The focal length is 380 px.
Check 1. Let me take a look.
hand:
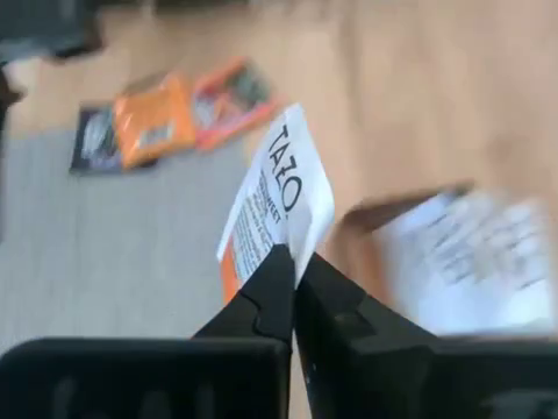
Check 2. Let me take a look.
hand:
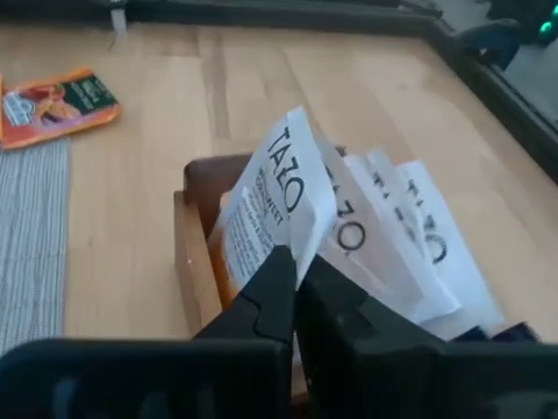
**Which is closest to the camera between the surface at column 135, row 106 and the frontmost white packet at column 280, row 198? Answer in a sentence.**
That's the frontmost white packet at column 280, row 198.

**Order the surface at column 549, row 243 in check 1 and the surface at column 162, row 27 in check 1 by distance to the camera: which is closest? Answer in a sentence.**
That's the surface at column 549, row 243 in check 1.

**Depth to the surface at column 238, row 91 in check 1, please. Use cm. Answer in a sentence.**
The depth is 31.1 centimetres.

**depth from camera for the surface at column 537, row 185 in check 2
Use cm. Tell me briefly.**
27.7 centimetres from the camera.

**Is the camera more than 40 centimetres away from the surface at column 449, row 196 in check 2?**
Nope.

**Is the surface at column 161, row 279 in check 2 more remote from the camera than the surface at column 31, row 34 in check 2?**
Nope.

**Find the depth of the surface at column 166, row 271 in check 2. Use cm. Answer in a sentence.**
The camera is 18.0 centimetres from the surface at column 166, row 271 in check 2.

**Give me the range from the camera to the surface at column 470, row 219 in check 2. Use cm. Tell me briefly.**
Close to 24.2 centimetres.

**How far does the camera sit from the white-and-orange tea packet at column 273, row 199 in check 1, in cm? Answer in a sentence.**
The depth is 11.6 centimetres.

